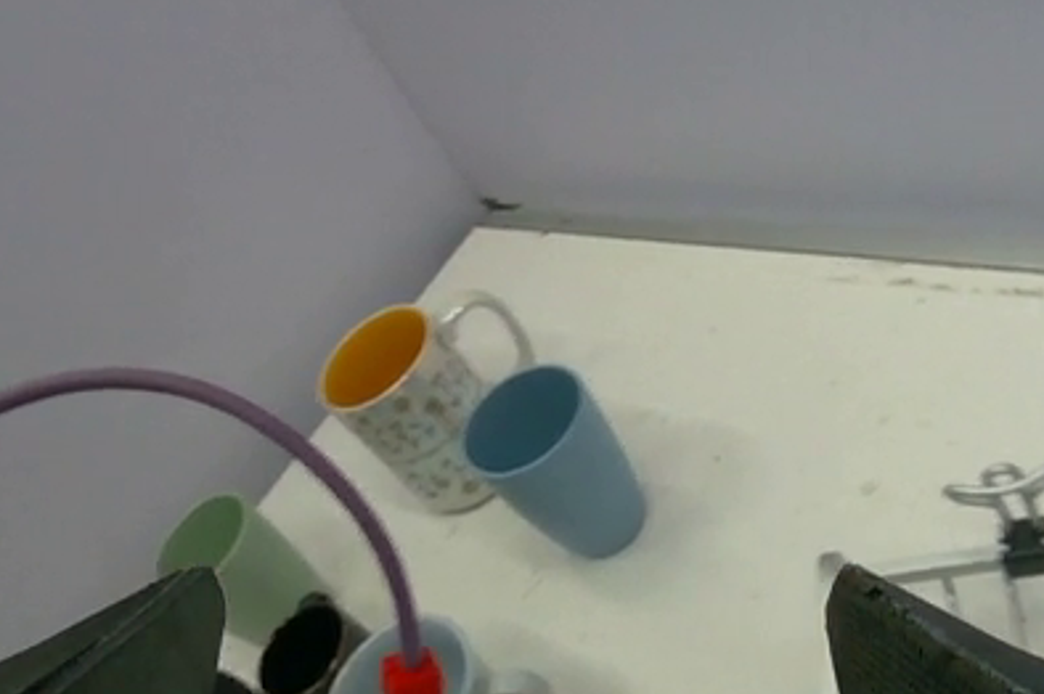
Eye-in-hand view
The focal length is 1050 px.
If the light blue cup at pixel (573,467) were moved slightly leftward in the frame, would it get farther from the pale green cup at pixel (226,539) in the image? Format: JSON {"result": "no"}
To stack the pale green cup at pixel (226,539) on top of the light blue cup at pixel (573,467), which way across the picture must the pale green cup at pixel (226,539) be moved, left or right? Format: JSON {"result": "right"}
